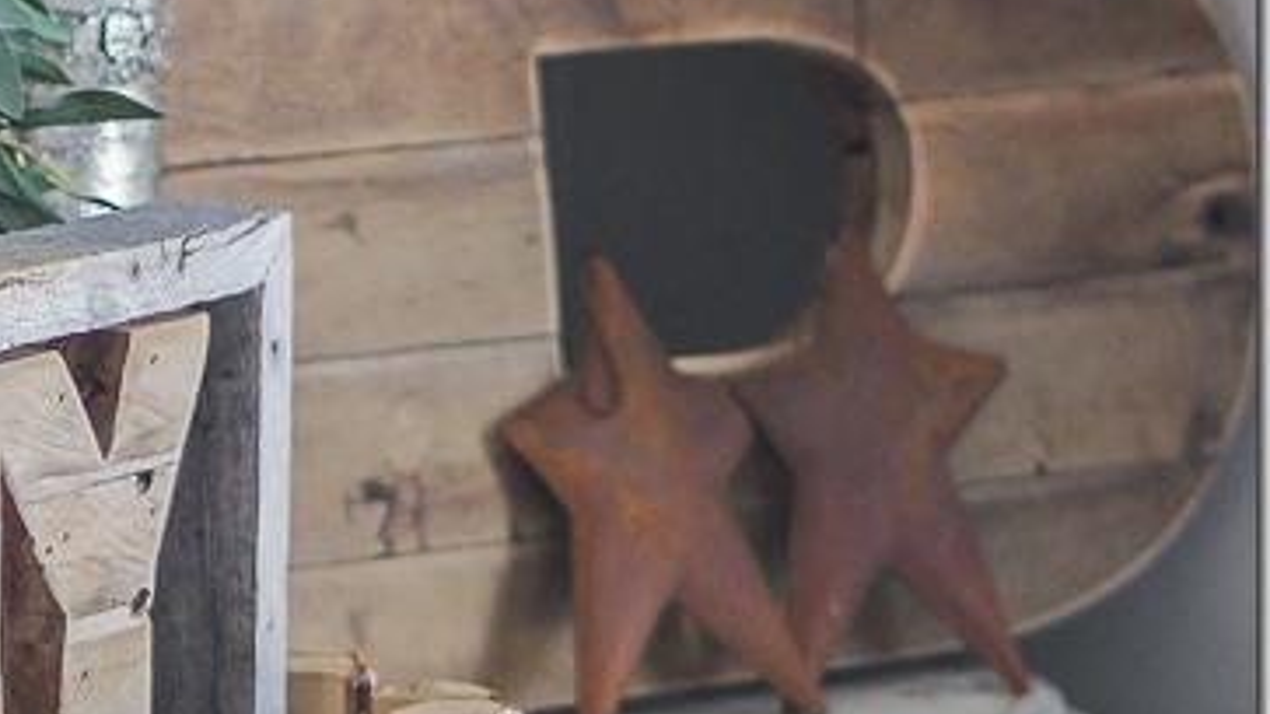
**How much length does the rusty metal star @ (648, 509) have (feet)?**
I'd say 0.7 ft.

